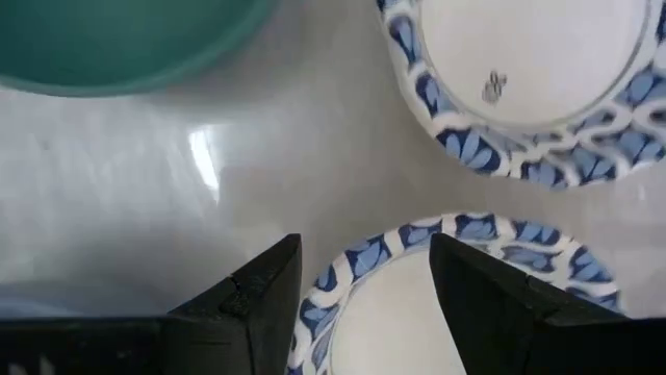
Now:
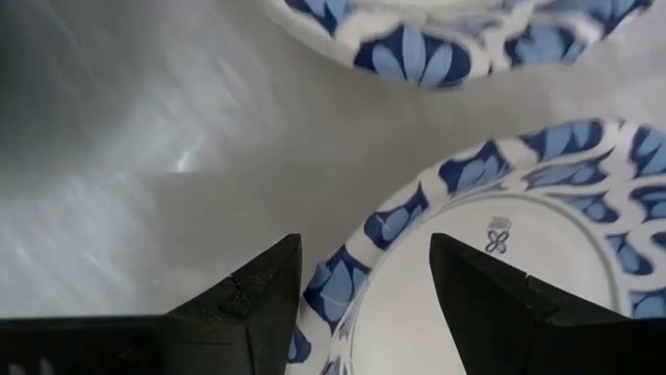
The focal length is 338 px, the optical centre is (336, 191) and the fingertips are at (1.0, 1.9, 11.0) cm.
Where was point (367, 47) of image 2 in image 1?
[447, 132]
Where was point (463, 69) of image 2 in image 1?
[493, 167]
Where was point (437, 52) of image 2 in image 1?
[483, 151]
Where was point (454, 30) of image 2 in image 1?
[497, 143]
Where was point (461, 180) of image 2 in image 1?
[465, 229]
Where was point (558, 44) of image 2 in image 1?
[552, 176]
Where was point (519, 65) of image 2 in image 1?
[526, 178]
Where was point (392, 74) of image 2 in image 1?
[454, 153]
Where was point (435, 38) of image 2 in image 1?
[485, 142]
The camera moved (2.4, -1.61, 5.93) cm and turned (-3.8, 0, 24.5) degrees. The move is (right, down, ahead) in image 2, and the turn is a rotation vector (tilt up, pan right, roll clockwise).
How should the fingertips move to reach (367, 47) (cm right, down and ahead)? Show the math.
Match in image 1: (447, 132)
Lens distortion: small
Corrected for the turn = (447, 132) rotated by (3.8, 0, -24.5) degrees = (409, 67)
Shift in x = 409 - 367 = 42 px
Pixels from centre = 409 - 336 = 73 px
Depth = (focal length * move right - pixels from centre * move ahead) / shift = (338 * 2.4 - 73 * 5.93) / 42 = (811.2 - 432.89) / 42 = 378.31 / 42 = 9.0 cm
Right of the camera = (x - centre x) * depth / focal length = (367 - 336) * 9.0 / 338 = 0.8 cm
Down from the camera = (y - centre y) * depth / focal length = (47 - 191) * 9.0 / 338 = -3.8 cm
Offset = (right, down, depth) - fingertips = (0.8, -3.8, 9.0) - (1.0, 1.9, 11.0) = (-0.2, -5.7, -2.0) cm
If I closed now, would that point be between the fingertips? no
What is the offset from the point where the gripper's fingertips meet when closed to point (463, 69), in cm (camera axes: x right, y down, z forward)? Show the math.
Match in image 1: (493, 167)
Lens distortion: small
Corrected for the turn = (493, 167) rotated by (3.8, 0, -24.5) degrees = (466, 81)
Shift in y = 81 - 69 = 12 px
Pixels from centre = 81 - 191 = -110 px
Depth = (focal length * move down - pixels from centre * move ahead) / shift = (338 * (-1.61) - (-110) * 5.93) / 12 = (-544.18 - (-652.3)) / 12 = 108.12 / 12 = 9.0 cm
Right of the camera = (x - centre x) * depth / focal length = (463 - 336) * 9.0 / 338 = 3.4 cm
Down from the camera = (y - centre y) * depth / focal length = (69 - 191) * 9.0 / 338 = -3.2 cm
Offset = (right, down, depth) - fingertips = (3.4, -3.2, 9.0) - (1.0, 1.9, 11.0) = (2.4, -5.1, -2.0) cm
If I closed now, would that point be between the fingertips? no
